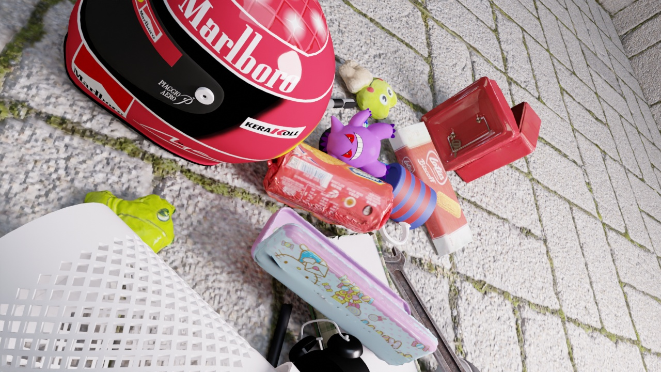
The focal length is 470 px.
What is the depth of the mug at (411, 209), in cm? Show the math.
Opposite edges: (397, 163), (397, 245)
True size ≈ 12.3 cm
Apparent size = 245 − 163 = 82 px
Distance from the camera = focal length × true size ÷ apparent size = 470 × 12.3 ÷ 82 = 70.5 cm
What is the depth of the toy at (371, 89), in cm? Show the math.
Opposite edges: (338, 67), (395, 105)
True size ≈ 11.7 cm
Apparent size = √((395 − 338)² + (105 − 67)²) = 69 px
Distance from the camera = focal length × true size ÷ apparent size = 470 × 11.7 ÷ 69 = 79.7 cm
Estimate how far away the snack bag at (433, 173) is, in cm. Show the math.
Opposite edges: (406, 126), (458, 250)
True size ≈ 22.6 cm
Apparent size = √((458 − 406)² + (250 − 126)²) = 134 px
Distance from the camera = focal length × true size ÷ apparent size = 470 × 22.6 ÷ 134 = 79.3 cm
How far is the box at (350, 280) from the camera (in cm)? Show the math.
Opposite edges: (263, 226), (429, 354)
True size ≈ 22.7 cm
Apparent size = √((429 − 263)² + (354 − 226)²) = 210 px
Distance from the camera = focal length × true size ÷ apparent size = 470 × 22.7 ÷ 210 = 50.8 cm
